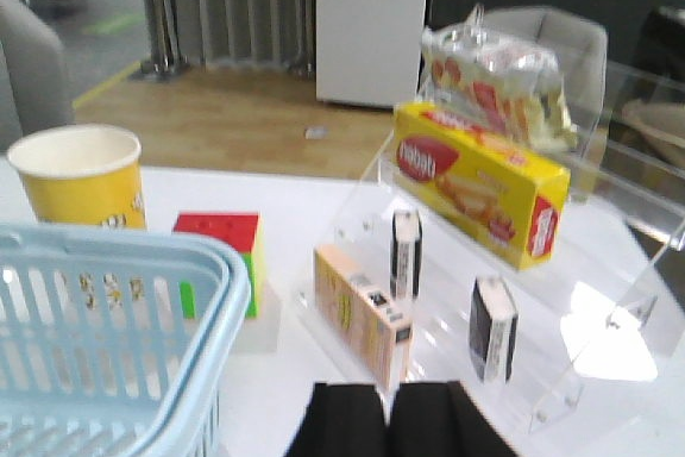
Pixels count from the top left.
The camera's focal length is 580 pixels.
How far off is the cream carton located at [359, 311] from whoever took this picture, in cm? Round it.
57

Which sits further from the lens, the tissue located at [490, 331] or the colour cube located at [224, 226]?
colour cube

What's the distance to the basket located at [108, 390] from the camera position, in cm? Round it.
51

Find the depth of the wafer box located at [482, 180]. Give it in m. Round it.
0.50

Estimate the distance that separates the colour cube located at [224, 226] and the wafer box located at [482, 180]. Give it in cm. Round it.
30

